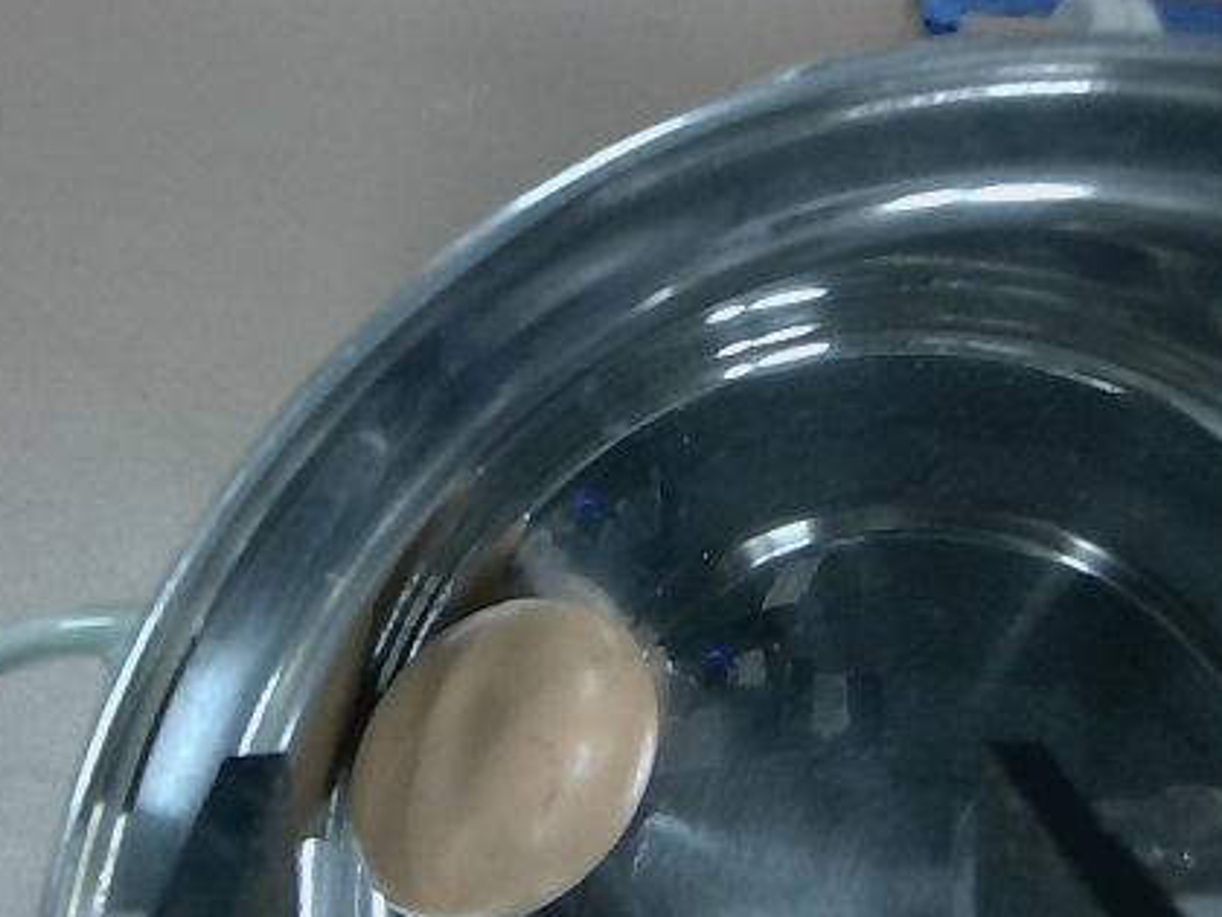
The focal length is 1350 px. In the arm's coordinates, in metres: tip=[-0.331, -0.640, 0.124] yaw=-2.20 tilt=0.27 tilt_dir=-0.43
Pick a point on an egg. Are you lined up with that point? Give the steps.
Egg: at (504, 755)
Spot straight below the gripper: (621, 741)
Error right in the picture ≈ -0.017 m
Error up in the picture ≈ -0.002 m
Picture right, in the arm's axes = (cos(yaw), sin(yaw)) = (cos(-2.20), sin(-2.20)) = (-0.589, -0.808)
Picture up, in the arm's axes = (-sin(yaw), cos(yaw)) = (0.808, -0.589)
Move = error right × picture right + error up × picture up = -0.017 × (-0.589, -0.808) + (-0.002) × (0.808, -0.589) = (0.008, 0.015) m
Target = tip + move = (-0.331, -0.640) + (0.008, 0.015) = (-0.323, -0.625) m
Distance to move = √(0.008² + 0.015²) = 0.017 m
Lined up (within 0.02 m)? 0.017 < 0.02, so yes
